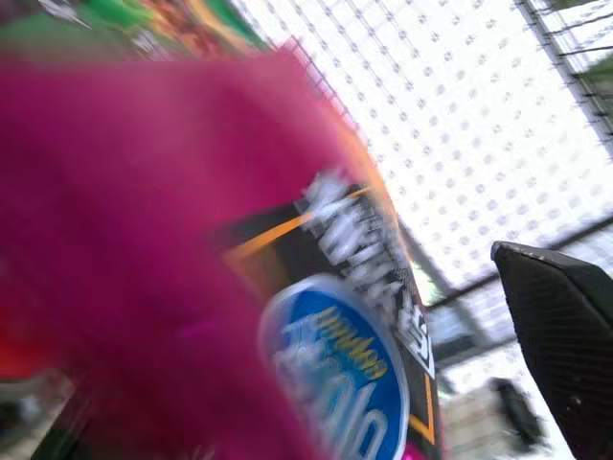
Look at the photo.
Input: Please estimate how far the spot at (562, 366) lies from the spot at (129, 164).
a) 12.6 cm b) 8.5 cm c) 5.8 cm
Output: b
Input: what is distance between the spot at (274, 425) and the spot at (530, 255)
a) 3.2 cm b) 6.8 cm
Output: b
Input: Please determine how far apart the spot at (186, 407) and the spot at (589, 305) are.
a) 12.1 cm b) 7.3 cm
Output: b
